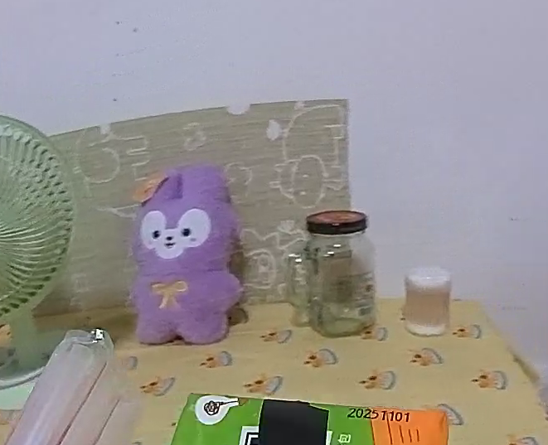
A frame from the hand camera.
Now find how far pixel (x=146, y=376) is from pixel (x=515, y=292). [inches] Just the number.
20.4

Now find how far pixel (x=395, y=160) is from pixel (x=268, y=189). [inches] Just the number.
6.7

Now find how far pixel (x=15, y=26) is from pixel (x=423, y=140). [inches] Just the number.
22.9

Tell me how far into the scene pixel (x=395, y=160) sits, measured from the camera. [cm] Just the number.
65.7

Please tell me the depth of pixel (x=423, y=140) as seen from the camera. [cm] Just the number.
64.8

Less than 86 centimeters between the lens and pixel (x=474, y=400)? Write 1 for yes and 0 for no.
1

